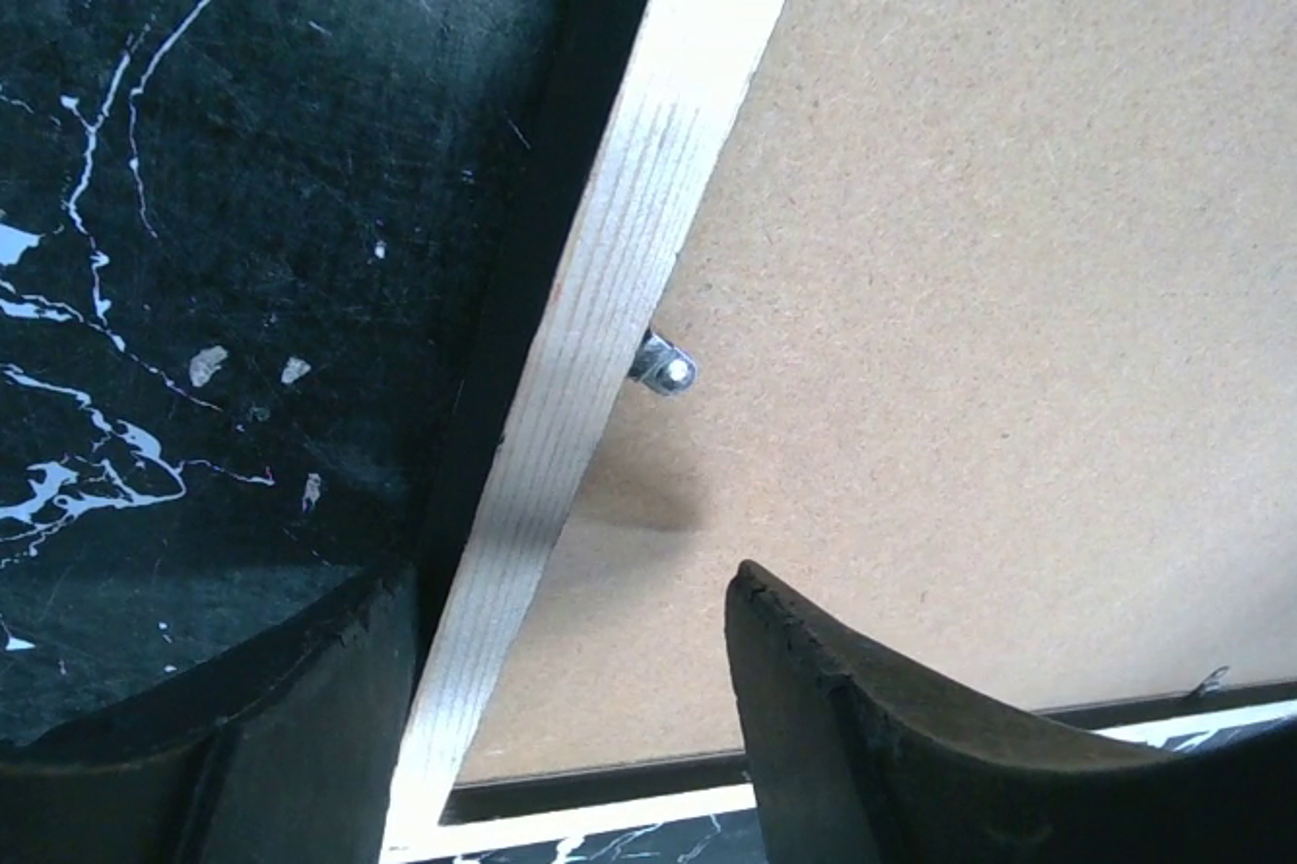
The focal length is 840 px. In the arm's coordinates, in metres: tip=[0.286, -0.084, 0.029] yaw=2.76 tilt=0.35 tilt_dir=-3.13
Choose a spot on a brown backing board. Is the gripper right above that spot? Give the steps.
Brown backing board: at (1041, 309)
Where the gripper would land: (563, 560)
Gap right in the picture ≈ 0.089 m
Gap up in the picture ≈ 0.036 m
Picture right, in the arm's axes = (cos(yaw), sin(yaw)) = (cos(2.76), sin(2.76)) = (-0.928, 0.372)
Picture up, in the arm's axes = (-sin(yaw), cos(yaw)) = (-0.372, -0.928)
Move = gap right × picture right + gap up × picture up = 0.089 × (-0.928, 0.372) + 0.036 × (-0.372, -0.928) = (-0.096, 0.000) m
Goal = tip + move = (0.286, -0.084) + (-0.096, 0.000) = (0.190, -0.084) m
Length of the move = √((-0.096)² + 0.000²) = 0.096 m
Lined up (within 0.02 m)? 0.096 ≥ 0.02, so no
